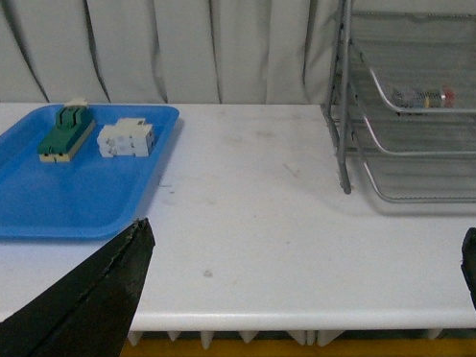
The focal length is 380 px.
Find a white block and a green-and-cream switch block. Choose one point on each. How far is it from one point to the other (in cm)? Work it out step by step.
White block: pixel (125, 139), depth ≈ 59.1 cm
Green-and-cream switch block: pixel (66, 133), depth ≈ 60.8 cm
Difference across the image ≈ 10.1 cm
Depth difference = 60.8 - 59.1 = 1.7 cm
Total distance = √(difference across the image² + depth difference²) = √(10.1² + 1.7²) = 10.2 cm
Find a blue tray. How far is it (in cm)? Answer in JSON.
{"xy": [27, 197], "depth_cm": 52.5}
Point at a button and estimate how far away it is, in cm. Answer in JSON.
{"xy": [432, 98], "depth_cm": 50.7}
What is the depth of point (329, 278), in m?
0.41
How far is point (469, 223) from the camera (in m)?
0.49
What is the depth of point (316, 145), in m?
0.65
